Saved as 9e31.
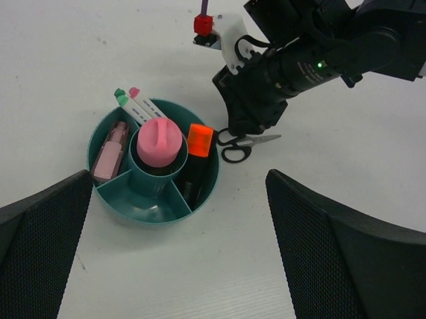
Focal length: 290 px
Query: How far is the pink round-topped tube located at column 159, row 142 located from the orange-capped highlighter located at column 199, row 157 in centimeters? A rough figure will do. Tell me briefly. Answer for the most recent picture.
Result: About 8 centimeters, straight-line.
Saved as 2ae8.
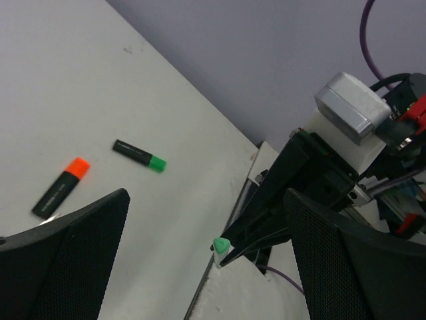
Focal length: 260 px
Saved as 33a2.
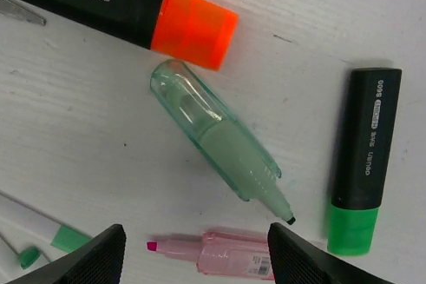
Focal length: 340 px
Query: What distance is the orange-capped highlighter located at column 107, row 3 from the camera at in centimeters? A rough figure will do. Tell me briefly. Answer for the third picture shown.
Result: 14 centimeters, roughly.
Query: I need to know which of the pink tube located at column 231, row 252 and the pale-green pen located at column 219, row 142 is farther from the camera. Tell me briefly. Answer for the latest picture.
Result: My answer is the pink tube.
